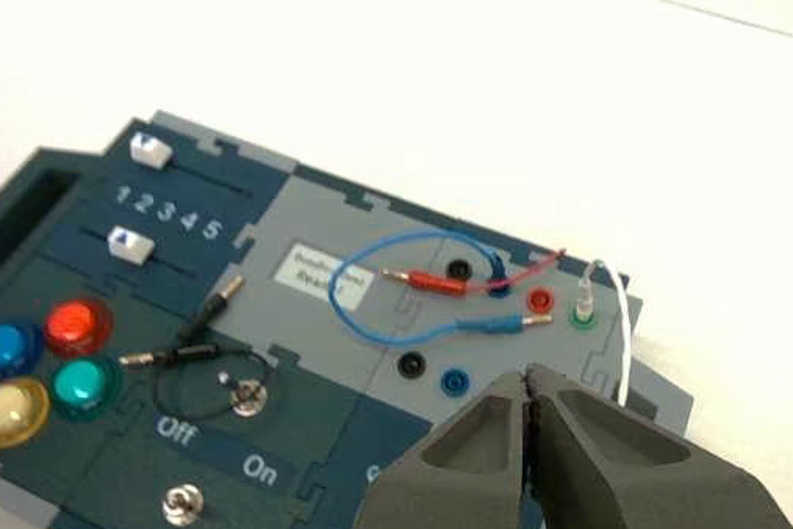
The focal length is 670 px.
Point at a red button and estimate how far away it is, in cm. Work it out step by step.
Position in the image: (78, 324)
Opposite edges: (78, 299), (78, 356)
Size in the image = 356 - 299 = 57 px
Physical size ≈ 2.8 cm
Depth = focal length × physical size / size in the image = 670 × 2.8 / 57 = 32.9 cm
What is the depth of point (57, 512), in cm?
29.3
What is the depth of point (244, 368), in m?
0.33
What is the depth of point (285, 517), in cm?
29.2
